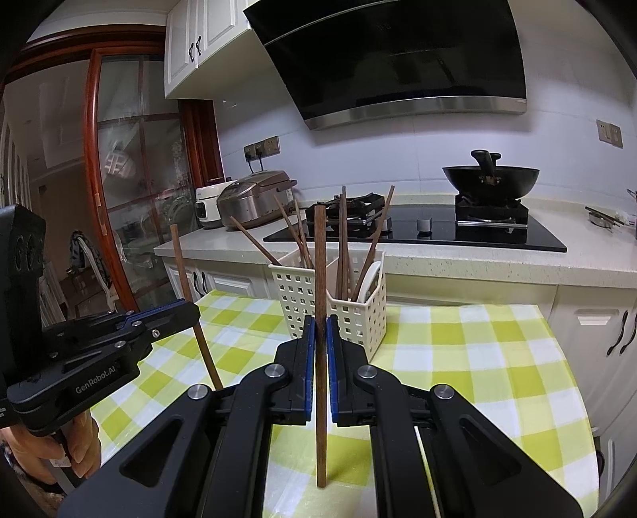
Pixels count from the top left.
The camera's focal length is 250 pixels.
(1) The surface at (364,115) — depth? [cm] Digits only.
Solution: 82.3
(2) Need depth of the surface at (284,53) from the camera. [cm] Digits only.
Solution: 66.9
(3) If I'm looking through this camera, how far away is the surface at (449,360)? [cm] Digits only.
Solution: 30.2
(4) Checking: how far is the surface at (427,73) from my camera right now? [cm] Digits only.
Solution: 58.4
